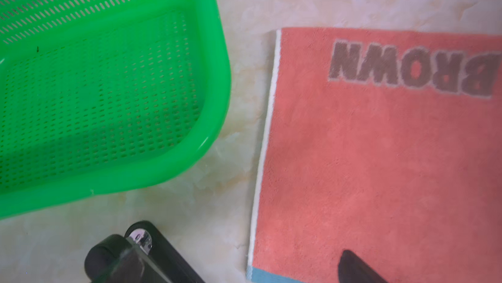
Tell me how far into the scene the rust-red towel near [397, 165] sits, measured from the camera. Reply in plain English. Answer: The depth is 7.6 in.
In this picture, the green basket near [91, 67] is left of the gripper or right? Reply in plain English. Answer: Looks like left.
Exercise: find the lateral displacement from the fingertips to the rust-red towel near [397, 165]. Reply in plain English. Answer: 6.0 in right, approximately.
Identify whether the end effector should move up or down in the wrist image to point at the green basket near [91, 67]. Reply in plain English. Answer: The answer is up.
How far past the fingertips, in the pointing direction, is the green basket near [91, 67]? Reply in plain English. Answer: About 8.7 in, forward only.
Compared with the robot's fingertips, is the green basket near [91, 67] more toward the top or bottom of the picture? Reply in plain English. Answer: The green basket near [91, 67] is nearer the top of the picture than the robot's fingertips.
